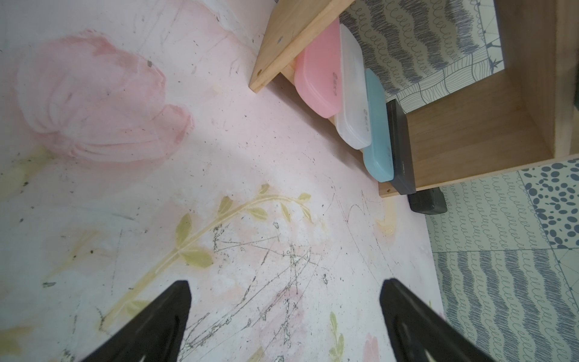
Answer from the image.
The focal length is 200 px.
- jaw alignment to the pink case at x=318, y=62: 41 mm right and 92 mm up
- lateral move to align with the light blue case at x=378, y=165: 145 mm right
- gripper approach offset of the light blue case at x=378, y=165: 226 mm
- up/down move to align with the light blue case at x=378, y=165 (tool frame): 40 mm down
